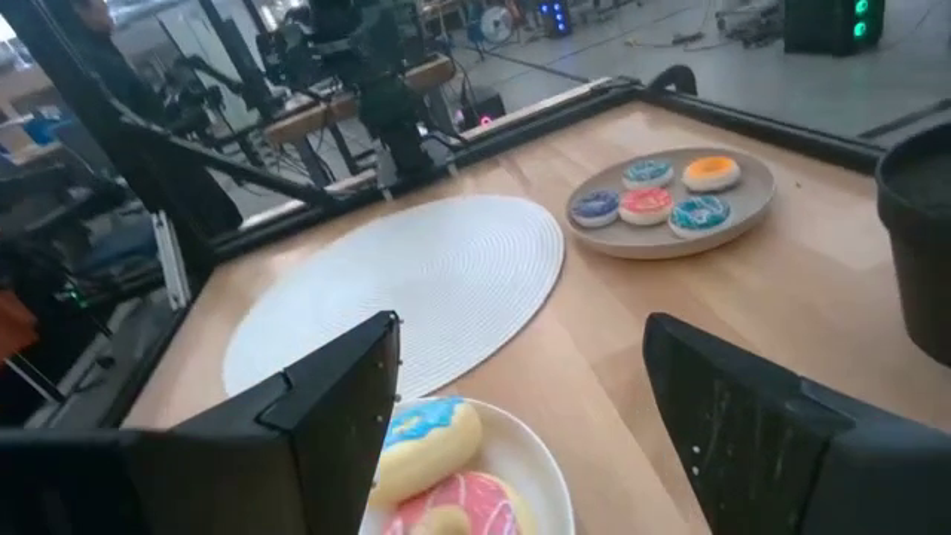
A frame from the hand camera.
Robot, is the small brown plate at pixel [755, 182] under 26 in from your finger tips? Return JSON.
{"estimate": true}
